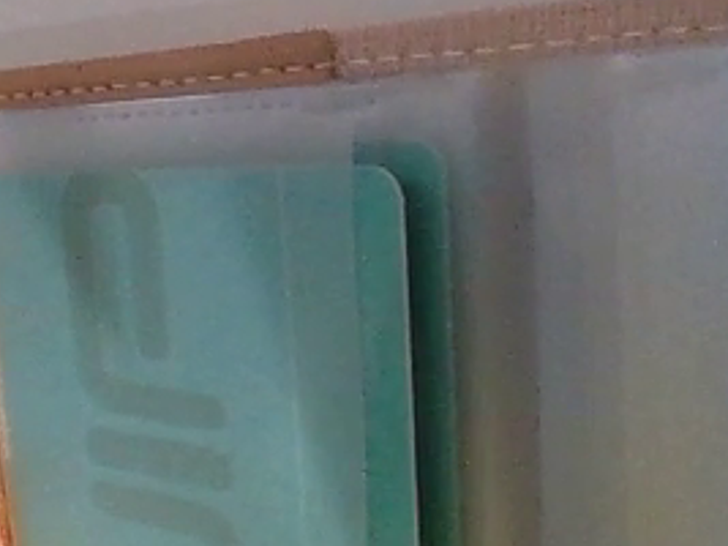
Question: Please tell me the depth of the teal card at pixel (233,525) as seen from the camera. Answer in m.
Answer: 0.101

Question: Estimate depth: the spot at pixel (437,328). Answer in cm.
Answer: 9.1

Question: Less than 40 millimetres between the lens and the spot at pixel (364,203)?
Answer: No

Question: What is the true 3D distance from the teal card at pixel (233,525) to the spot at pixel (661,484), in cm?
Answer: 4.0

